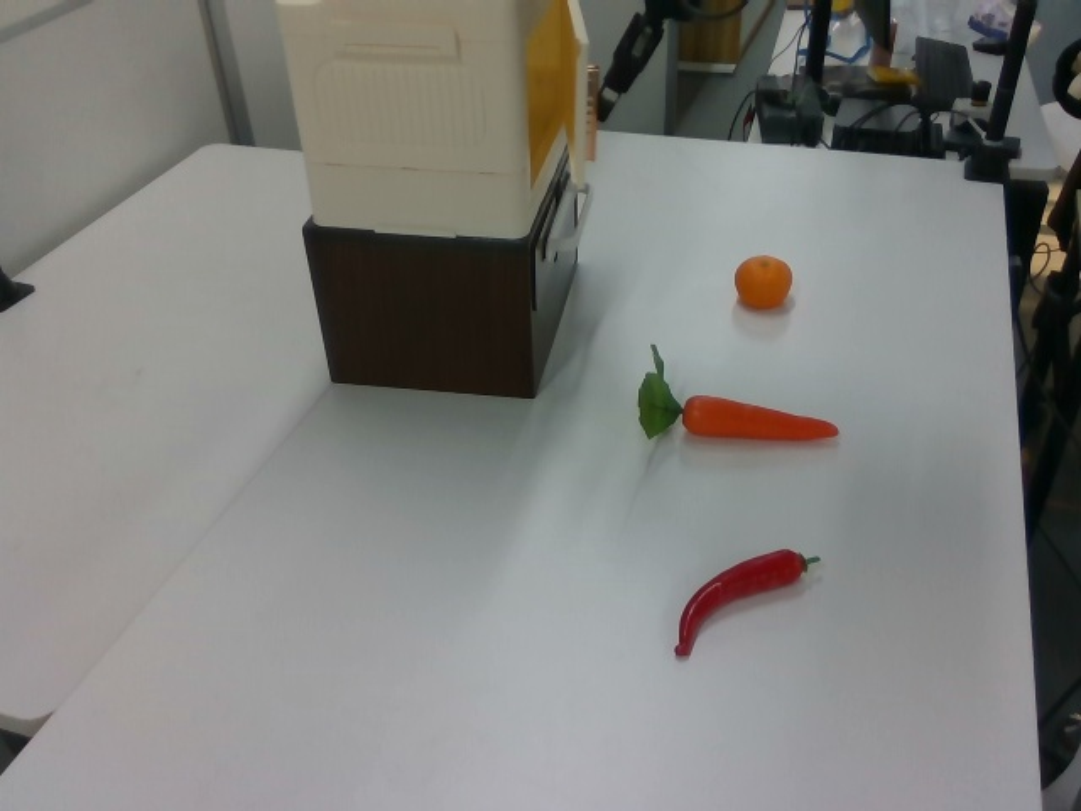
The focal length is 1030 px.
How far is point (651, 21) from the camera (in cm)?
100.5
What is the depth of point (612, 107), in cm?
108.3
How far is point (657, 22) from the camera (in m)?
1.005
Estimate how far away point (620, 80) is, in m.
1.045
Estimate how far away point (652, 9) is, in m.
1.000
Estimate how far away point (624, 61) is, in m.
1.012
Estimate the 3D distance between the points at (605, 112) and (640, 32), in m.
0.094
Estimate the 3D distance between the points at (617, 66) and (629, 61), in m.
0.016
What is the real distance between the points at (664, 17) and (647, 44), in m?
0.030
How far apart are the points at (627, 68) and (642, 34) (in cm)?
3.4
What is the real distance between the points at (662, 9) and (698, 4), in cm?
3.7
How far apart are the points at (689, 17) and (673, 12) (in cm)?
2.2
